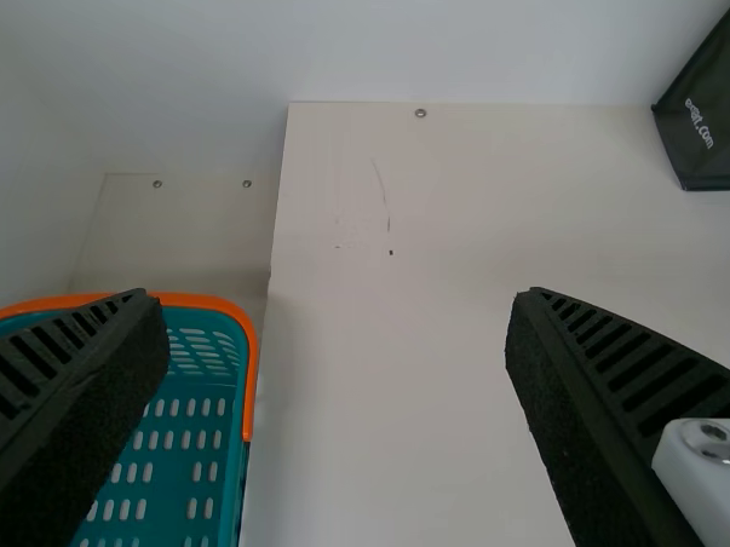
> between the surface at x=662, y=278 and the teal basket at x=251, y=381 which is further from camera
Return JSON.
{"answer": "surface at x=662, y=278"}
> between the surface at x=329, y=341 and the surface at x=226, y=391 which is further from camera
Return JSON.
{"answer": "surface at x=226, y=391"}
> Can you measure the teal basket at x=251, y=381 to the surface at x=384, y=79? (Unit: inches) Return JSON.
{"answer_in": 16.0}
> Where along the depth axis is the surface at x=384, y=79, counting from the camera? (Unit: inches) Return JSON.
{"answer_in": 23.1}
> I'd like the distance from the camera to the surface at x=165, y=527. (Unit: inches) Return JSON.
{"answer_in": 20.1}
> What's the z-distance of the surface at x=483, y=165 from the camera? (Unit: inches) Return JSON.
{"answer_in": 22.2}
